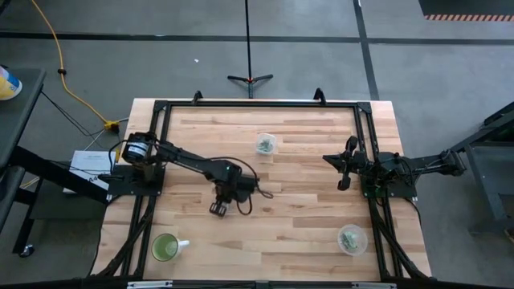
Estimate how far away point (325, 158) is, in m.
0.89
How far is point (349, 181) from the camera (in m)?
0.84
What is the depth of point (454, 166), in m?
0.87
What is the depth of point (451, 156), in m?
0.86
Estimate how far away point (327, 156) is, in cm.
89.3
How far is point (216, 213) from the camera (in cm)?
87.8
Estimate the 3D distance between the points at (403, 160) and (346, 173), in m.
0.20
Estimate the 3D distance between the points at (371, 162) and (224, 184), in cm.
49.6
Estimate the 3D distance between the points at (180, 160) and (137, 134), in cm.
14.1
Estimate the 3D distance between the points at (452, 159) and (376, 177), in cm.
26.3
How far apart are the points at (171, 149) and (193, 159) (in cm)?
6.6
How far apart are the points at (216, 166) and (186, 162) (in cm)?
9.1
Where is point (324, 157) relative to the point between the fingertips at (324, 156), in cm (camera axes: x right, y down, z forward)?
-0.2, 0.2, -0.6
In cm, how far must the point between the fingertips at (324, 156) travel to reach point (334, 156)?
3.5
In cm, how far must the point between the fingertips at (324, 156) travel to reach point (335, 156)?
3.8
